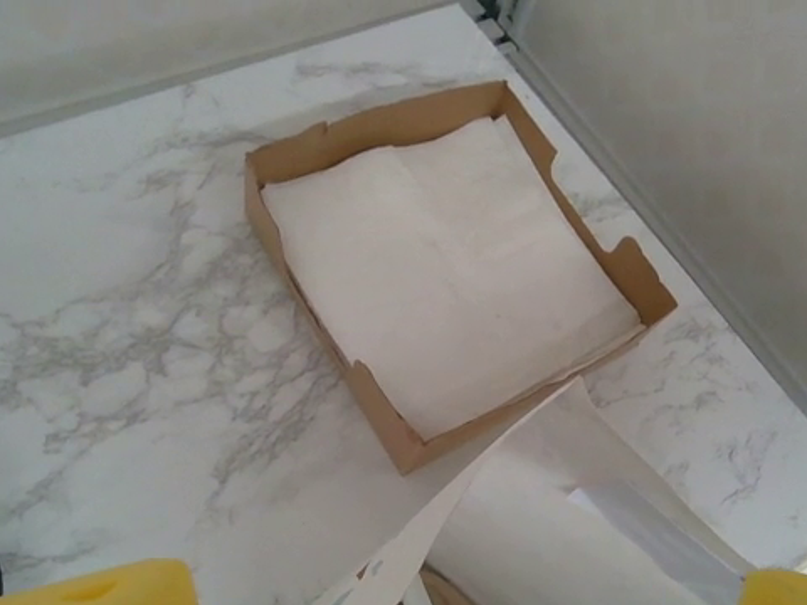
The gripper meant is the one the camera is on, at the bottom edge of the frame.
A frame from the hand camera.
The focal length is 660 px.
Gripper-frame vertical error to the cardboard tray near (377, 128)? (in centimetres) 1.1 centimetres up
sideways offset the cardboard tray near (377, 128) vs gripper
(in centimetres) 6.5 centimetres left
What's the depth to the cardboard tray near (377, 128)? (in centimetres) About 43.8 centimetres
